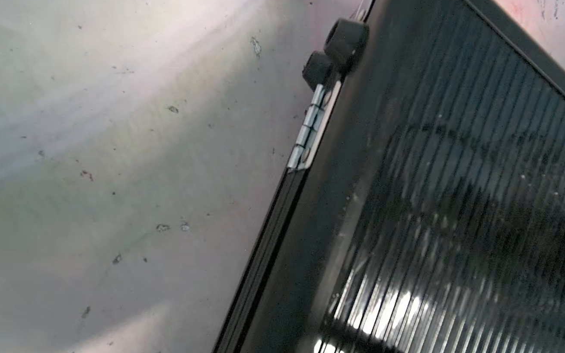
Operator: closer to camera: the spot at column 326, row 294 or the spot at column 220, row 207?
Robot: the spot at column 326, row 294
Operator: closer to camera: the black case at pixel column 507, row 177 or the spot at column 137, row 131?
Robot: the black case at pixel column 507, row 177
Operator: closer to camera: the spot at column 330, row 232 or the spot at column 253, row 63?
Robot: the spot at column 330, row 232
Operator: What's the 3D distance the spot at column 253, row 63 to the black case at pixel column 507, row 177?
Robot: 11.3 cm
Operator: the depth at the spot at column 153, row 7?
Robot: 12.7 cm
